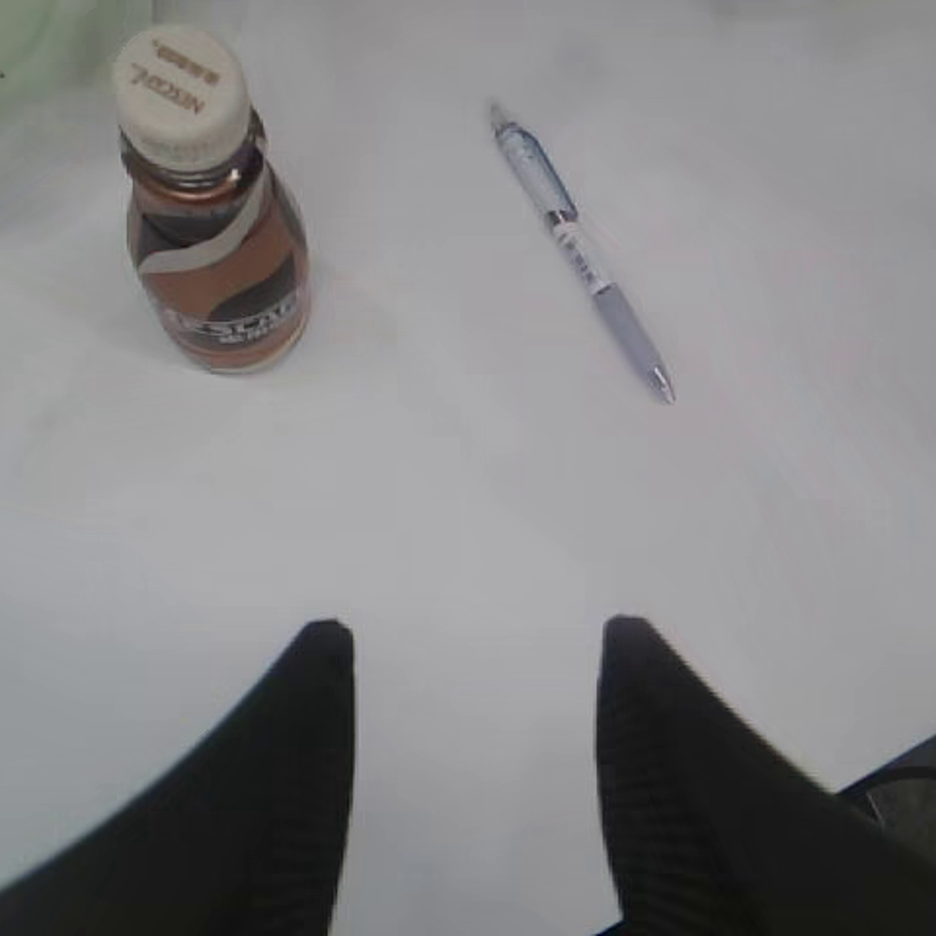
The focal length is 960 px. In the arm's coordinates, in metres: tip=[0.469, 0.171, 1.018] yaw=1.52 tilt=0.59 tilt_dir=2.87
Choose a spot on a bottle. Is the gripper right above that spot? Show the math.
Bottle: at (215, 233)
Spot straight below the gripper: (370, 653)
Offset right in the image ~ -0.054 m
Offset up in the image ~ 0.121 m
Image right, in the arm's axes = (cos(yaw), sin(yaw)) = (cos(1.52), sin(1.52)) = (0.051, 0.999)
Image up, in the arm's axes = (-sin(yaw), cos(yaw)) = (-0.999, 0.051)
Move = offset right * image right + offset up * image up = -0.054 * (0.051, 0.999) + 0.121 * (-0.999, 0.051) = (-0.124, -0.048) m
Goal = tip + move = (0.469, 0.171) + (-0.124, -0.048) = (0.345, 0.123) m
Distance to move = sqrt((-0.124)**2 + (-0.048)**2) = 0.133 m
Lined up (within 0.02 m)? 0.133 >= 0.02, so no
